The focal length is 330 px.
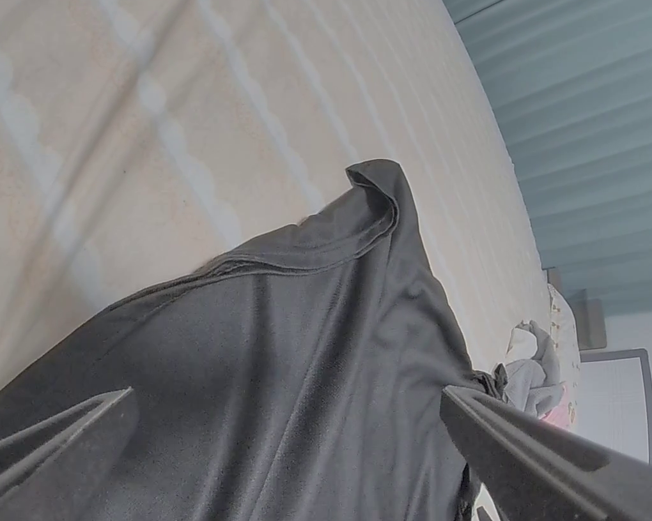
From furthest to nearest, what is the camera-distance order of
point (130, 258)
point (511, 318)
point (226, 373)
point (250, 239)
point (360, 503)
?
1. point (511, 318)
2. point (360, 503)
3. point (250, 239)
4. point (226, 373)
5. point (130, 258)

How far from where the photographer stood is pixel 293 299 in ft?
0.65

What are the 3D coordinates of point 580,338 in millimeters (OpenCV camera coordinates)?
(1305, 415, 1470)

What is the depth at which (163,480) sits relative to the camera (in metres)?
0.12

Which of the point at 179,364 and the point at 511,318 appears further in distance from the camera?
the point at 511,318

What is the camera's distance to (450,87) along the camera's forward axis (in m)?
0.62

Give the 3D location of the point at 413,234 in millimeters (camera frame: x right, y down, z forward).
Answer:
(87, -25, 326)

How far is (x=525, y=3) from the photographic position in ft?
3.24

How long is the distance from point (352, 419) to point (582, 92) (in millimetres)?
1573

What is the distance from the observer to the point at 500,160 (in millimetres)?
928

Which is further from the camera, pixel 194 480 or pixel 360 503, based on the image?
pixel 360 503

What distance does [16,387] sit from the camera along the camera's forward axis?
0.09 meters

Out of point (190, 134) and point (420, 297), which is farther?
point (420, 297)

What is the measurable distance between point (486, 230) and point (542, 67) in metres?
1.07

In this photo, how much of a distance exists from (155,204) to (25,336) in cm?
8.2

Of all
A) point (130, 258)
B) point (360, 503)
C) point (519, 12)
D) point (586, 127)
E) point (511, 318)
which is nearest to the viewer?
point (130, 258)

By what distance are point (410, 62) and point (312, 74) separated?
0.958 feet

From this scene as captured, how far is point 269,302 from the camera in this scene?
185 millimetres

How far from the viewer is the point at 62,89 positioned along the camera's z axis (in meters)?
0.11

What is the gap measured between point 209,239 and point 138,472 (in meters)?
0.12

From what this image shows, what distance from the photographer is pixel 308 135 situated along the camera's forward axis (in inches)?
9.43

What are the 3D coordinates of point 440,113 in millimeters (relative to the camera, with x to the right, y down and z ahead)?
(197, -242, 513)

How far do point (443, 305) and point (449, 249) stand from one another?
99 millimetres
